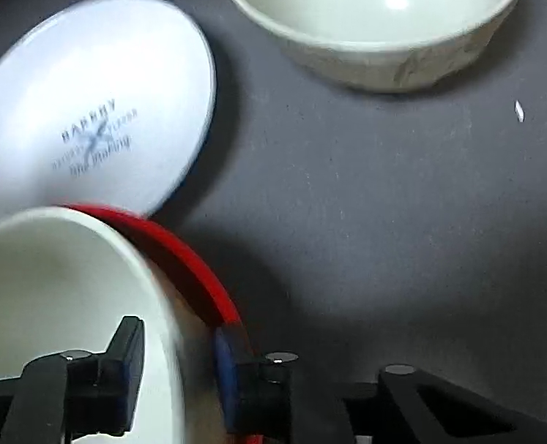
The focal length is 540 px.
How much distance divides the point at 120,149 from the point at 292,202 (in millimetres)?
106

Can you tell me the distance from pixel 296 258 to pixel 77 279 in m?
0.12

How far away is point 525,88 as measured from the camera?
260 mm

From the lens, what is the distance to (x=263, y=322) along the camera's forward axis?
0.826 feet

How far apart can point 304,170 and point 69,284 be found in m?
0.14

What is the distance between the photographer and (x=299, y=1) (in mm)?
289

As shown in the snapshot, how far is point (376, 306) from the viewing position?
0.794ft

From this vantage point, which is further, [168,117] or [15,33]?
[15,33]

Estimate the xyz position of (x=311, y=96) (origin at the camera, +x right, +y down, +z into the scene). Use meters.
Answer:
(0.022, -0.068, 0.289)

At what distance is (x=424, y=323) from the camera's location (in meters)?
0.23

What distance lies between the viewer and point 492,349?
8.74 inches

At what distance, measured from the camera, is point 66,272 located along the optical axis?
0.17 m

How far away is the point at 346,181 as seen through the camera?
267mm

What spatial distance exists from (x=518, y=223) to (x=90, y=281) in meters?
0.19

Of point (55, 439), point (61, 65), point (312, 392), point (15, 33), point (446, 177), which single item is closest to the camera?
point (55, 439)

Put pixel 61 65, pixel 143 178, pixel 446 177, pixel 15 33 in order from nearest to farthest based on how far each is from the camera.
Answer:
pixel 446 177 → pixel 143 178 → pixel 61 65 → pixel 15 33

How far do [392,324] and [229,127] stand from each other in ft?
0.45

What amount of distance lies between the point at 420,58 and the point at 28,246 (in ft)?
0.55

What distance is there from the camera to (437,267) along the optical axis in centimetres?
24.1

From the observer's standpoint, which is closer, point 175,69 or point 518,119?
point 518,119

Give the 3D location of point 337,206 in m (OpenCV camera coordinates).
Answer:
(0.031, -0.007, 0.263)

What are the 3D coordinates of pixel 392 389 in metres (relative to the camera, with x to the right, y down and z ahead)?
(0.020, 0.027, 0.085)

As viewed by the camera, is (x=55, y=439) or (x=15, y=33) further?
(x=15, y=33)
